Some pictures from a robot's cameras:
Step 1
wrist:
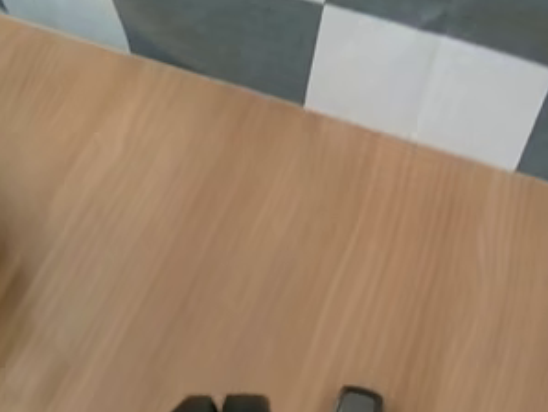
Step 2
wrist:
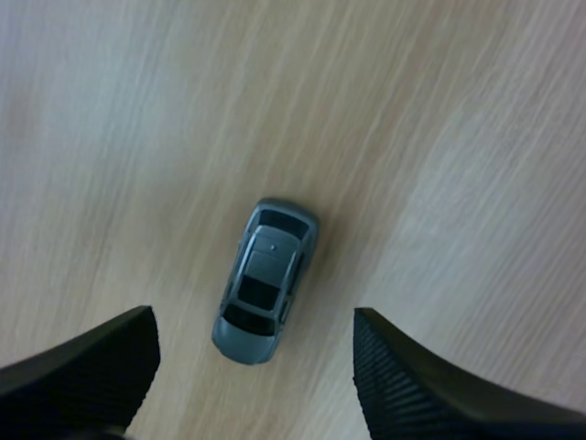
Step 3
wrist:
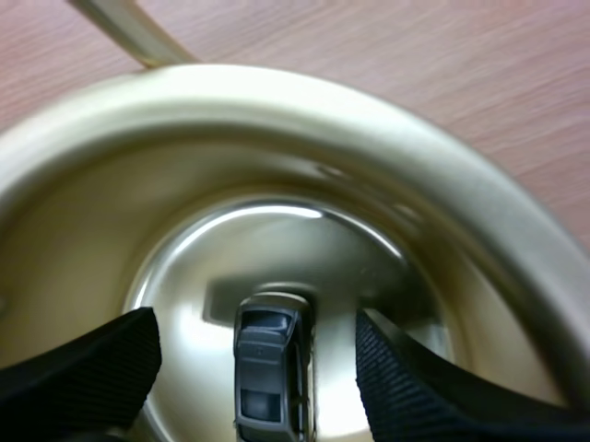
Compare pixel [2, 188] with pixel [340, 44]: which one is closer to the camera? pixel [2, 188]
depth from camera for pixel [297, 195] 4.9 inches
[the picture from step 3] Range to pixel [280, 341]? 4.4 inches
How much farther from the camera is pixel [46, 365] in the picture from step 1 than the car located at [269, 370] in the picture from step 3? 11.6 inches
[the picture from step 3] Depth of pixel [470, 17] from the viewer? 4.6 inches
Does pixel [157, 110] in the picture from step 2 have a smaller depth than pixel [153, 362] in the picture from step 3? no
